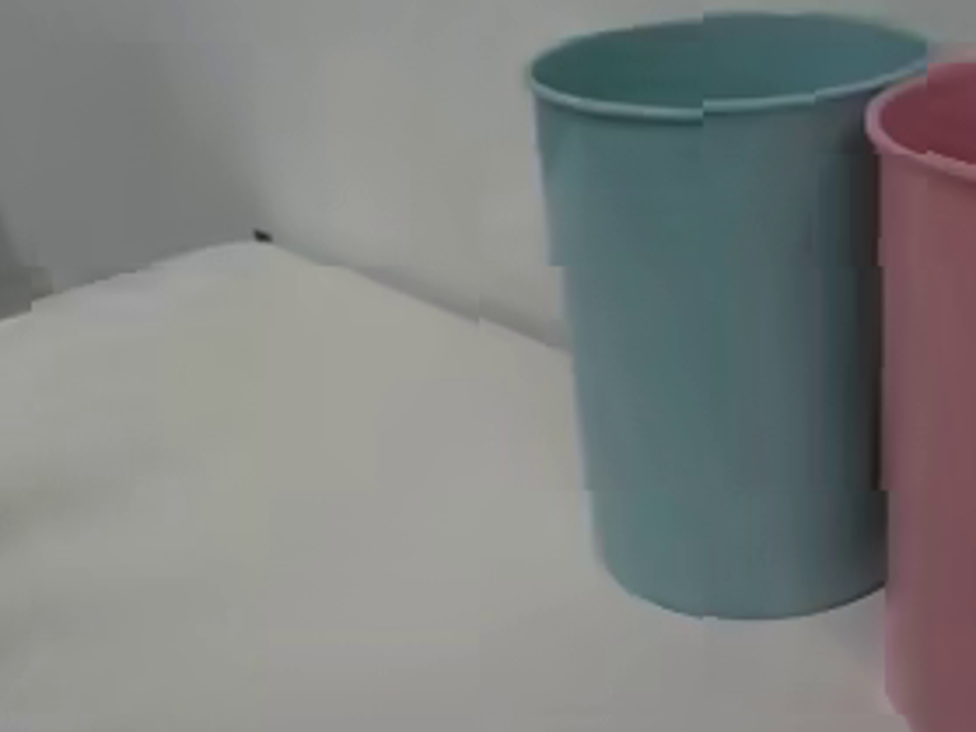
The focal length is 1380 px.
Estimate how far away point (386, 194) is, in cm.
94.5
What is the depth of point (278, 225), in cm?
107.3
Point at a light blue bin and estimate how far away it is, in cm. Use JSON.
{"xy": [715, 229], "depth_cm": 49.5}
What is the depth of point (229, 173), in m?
1.099
